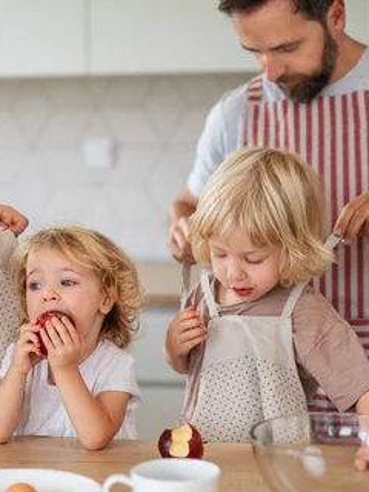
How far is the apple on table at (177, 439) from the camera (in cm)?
135.8
